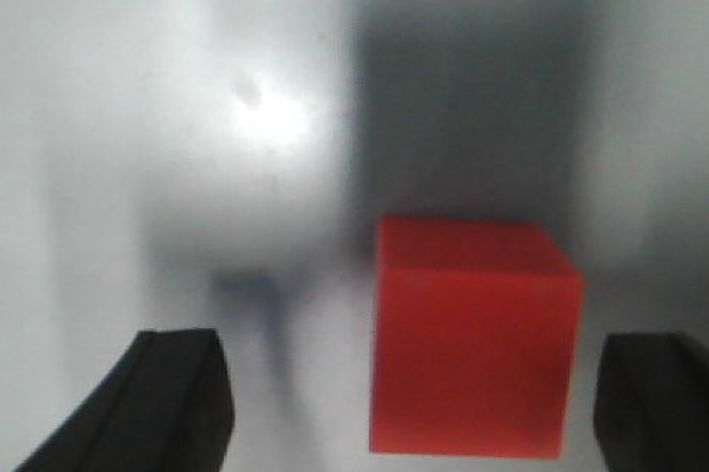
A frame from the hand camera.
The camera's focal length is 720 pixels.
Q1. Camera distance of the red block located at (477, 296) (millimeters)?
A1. ~121 millimeters.

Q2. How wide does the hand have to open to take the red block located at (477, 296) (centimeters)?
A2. ~3 centimeters.

